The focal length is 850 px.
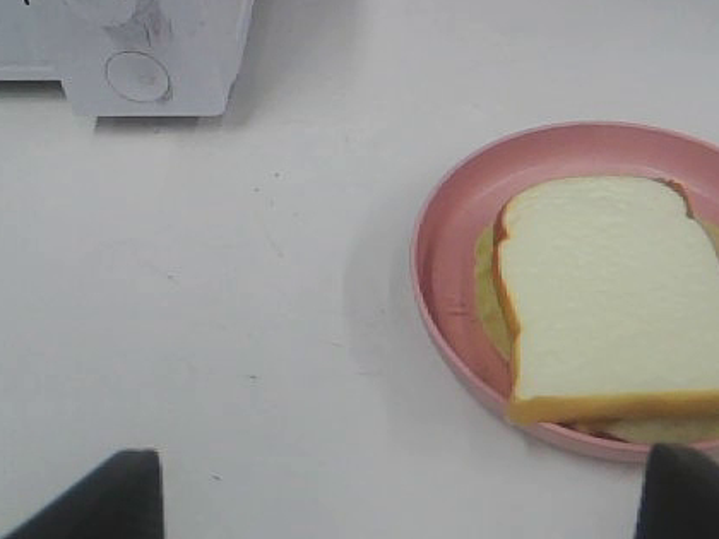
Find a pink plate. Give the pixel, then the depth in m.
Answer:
(452, 242), 0.453 m

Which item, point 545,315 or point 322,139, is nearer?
point 545,315

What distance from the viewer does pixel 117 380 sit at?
0.424m

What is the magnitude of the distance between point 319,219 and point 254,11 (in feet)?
0.726

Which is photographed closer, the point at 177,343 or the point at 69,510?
the point at 69,510

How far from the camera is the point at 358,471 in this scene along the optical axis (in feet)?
1.260

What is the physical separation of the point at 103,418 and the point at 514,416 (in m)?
0.194

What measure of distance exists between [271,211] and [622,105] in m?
0.235

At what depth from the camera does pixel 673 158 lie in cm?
47.1

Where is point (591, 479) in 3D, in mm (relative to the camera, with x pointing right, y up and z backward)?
(103, -94, -375)

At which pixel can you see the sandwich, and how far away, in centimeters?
(632,300), 37.4 centimeters

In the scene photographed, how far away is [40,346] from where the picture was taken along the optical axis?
441mm

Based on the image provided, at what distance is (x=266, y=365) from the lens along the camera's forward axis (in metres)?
0.425

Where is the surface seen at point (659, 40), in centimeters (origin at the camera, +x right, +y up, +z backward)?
(20.7, 15.8, -58.8)

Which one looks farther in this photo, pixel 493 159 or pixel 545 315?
pixel 493 159

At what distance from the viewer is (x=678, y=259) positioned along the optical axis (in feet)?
1.272

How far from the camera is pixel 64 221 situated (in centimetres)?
49.9

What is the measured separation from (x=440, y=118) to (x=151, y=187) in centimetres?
18.3

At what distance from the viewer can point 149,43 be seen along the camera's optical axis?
19.26 inches
